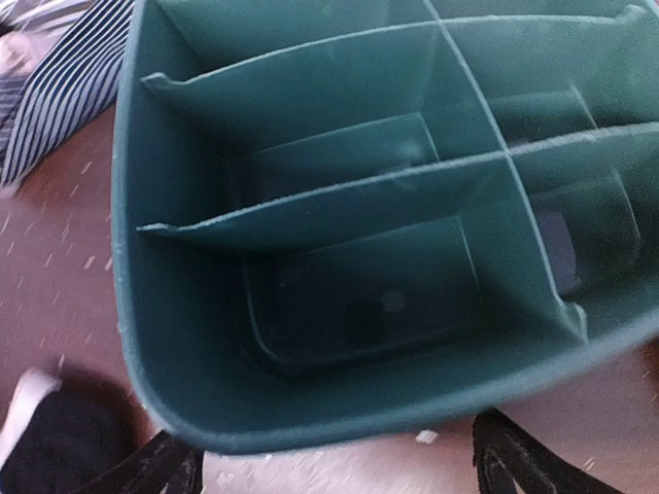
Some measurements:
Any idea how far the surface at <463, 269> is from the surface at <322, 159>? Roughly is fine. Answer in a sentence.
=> From the surface at <463, 269> to the surface at <322, 159> it is 9 centimetres.
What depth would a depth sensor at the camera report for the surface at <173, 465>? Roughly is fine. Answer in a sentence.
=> The range from the camera to the surface at <173, 465> is 7 centimetres.
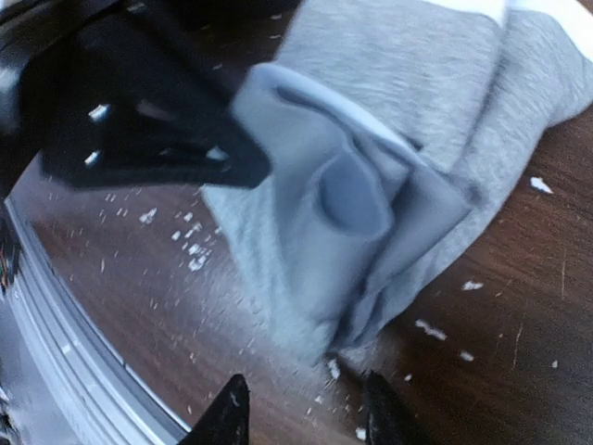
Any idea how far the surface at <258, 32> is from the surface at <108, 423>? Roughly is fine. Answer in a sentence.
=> From the surface at <258, 32> to the surface at <108, 423> it is 31 centimetres.
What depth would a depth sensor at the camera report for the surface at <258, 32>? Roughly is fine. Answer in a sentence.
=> The range from the camera to the surface at <258, 32> is 15 centimetres.
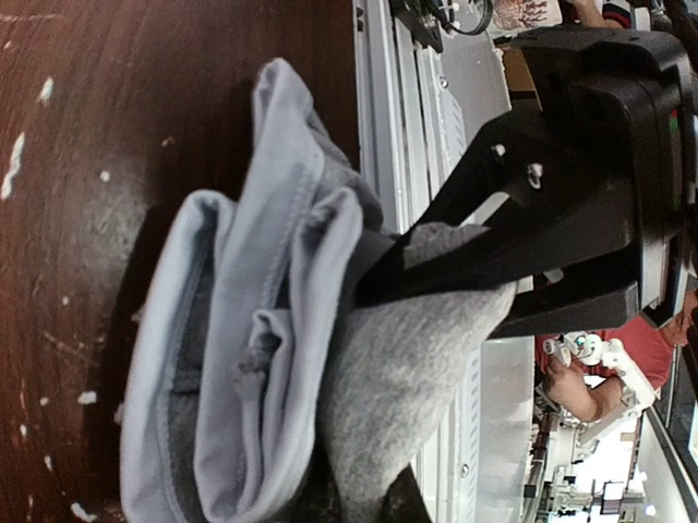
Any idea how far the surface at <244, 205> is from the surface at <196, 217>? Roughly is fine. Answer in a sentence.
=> From the surface at <244, 205> to the surface at <196, 217> it is 1 centimetre.
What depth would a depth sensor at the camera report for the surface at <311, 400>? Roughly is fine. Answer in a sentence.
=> The range from the camera to the surface at <311, 400> is 6 centimetres.
